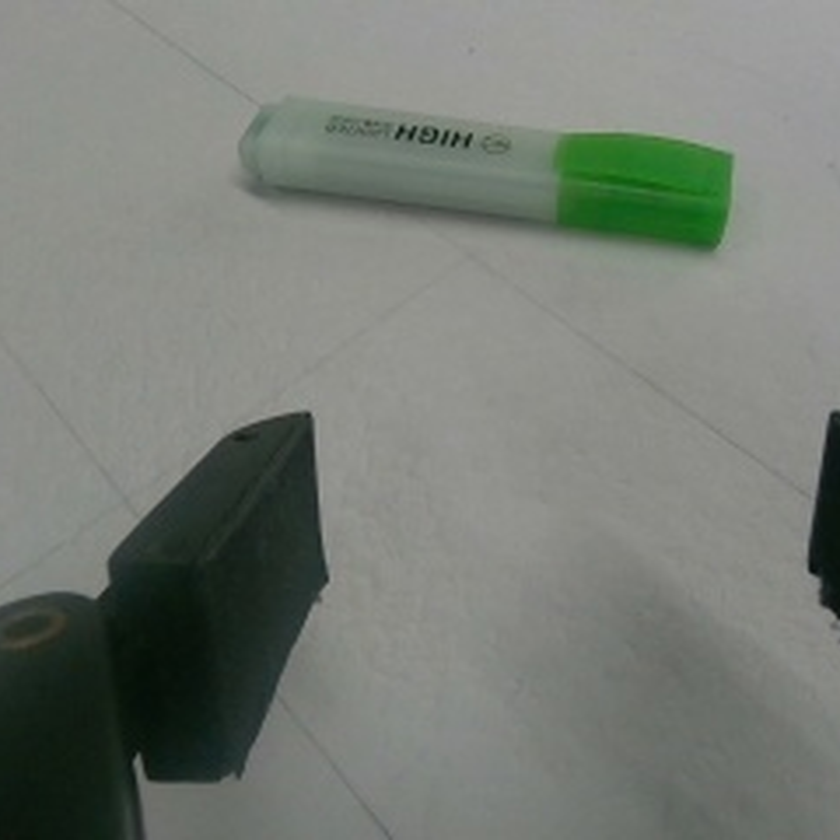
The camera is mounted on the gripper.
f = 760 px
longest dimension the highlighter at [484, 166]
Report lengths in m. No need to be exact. 0.12 meters
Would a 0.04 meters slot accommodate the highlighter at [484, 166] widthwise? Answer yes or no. Yes
